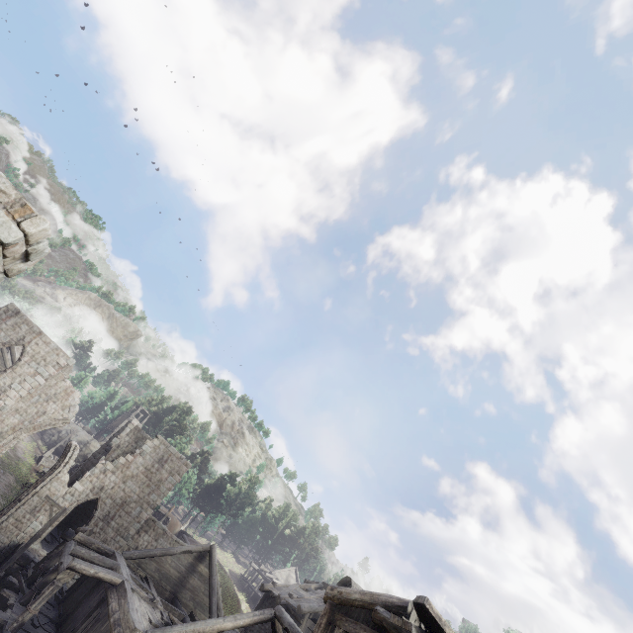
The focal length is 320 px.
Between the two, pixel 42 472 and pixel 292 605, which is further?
pixel 42 472

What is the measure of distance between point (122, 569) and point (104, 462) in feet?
36.2

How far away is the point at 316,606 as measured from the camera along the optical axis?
23312 millimetres

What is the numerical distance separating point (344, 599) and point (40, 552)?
25336mm

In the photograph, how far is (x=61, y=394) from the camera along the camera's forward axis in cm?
2417

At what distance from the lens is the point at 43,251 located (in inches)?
263

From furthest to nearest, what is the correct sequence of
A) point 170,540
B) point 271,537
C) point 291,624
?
point 271,537 → point 170,540 → point 291,624

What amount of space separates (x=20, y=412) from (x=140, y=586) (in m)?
15.1

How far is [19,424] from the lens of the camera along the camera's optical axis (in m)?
22.3

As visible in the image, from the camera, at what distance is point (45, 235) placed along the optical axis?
6.06 meters

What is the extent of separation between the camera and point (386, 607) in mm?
7066

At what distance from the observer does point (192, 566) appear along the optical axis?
20438mm

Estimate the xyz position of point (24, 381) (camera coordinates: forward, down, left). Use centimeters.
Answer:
(2273, 465, 2099)

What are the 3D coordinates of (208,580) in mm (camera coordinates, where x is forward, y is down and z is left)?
(20719, 17255, 7090)

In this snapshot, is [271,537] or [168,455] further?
[271,537]

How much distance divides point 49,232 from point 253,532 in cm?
8655

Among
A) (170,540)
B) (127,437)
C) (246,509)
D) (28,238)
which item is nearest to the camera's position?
(28,238)

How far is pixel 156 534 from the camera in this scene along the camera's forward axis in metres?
26.7

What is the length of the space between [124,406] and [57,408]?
172 feet

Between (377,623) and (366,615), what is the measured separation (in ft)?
2.35

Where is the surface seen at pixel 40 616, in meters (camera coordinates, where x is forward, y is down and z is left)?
(14.62, 13.87, 12.77)

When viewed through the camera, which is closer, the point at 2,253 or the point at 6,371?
the point at 2,253

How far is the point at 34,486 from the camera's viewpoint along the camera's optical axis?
2217 centimetres
